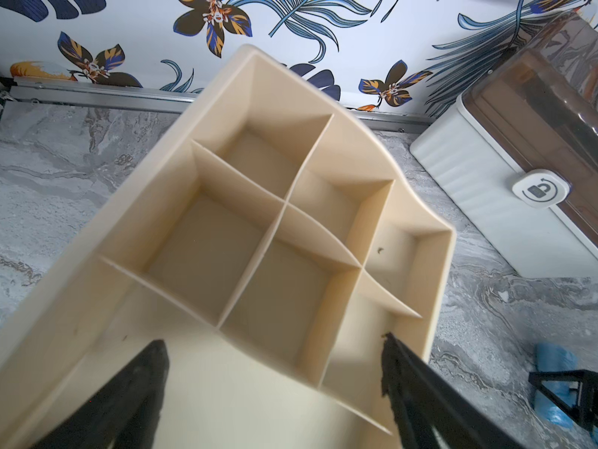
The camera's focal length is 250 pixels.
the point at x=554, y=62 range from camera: 33.7 centimeters.
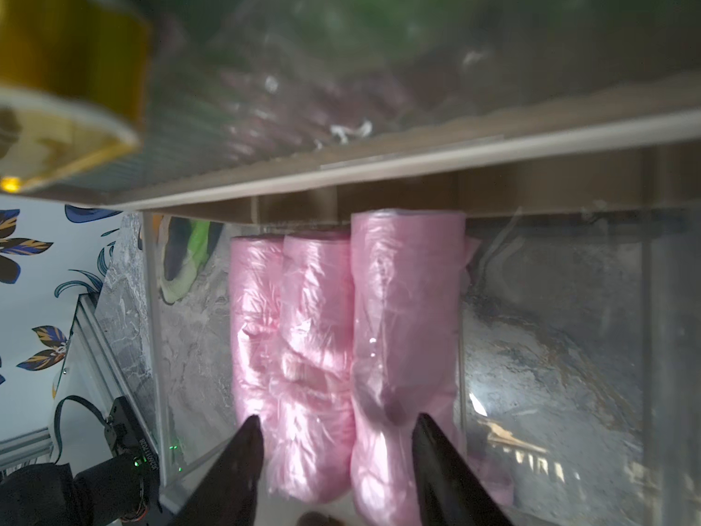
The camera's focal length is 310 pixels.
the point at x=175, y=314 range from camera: 37.1 centimeters.
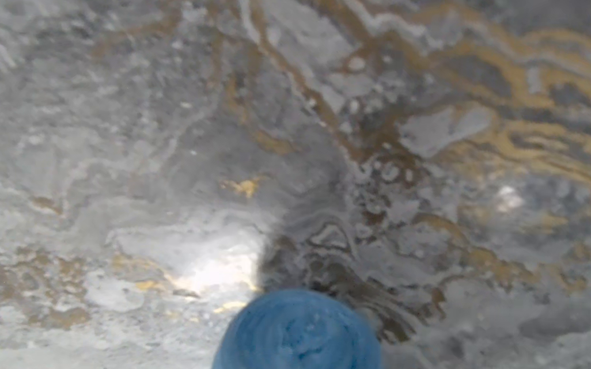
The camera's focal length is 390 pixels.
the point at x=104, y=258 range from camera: 10.2 centimeters.
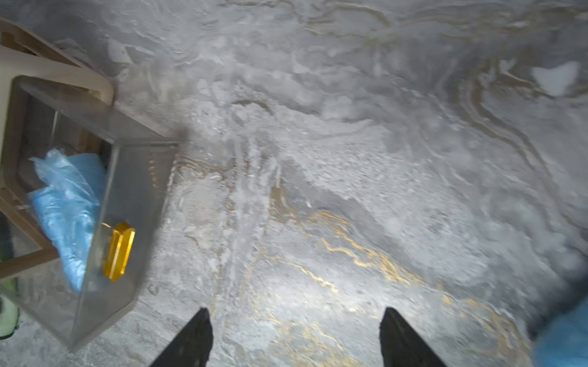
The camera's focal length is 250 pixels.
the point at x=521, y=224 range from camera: 16.1 centimeters.
